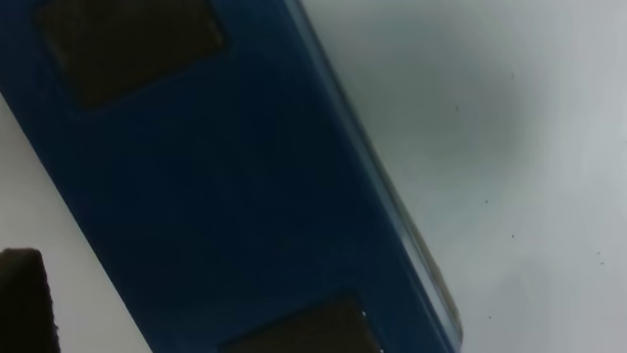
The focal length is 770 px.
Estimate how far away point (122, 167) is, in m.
0.15
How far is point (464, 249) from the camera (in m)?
0.17
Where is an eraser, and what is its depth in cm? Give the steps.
Position in the image: (212, 147)
Endpoints: (91, 247), (353, 114)
Size in the image = √((353 - 91)² + (247 - 114)²) = 294 px
Actual size ≈ 5.7 cm
Depth = focal length × actual size / size in the image = 770 × 5.7 / 294 = 14.9 cm
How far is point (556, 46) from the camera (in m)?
0.16
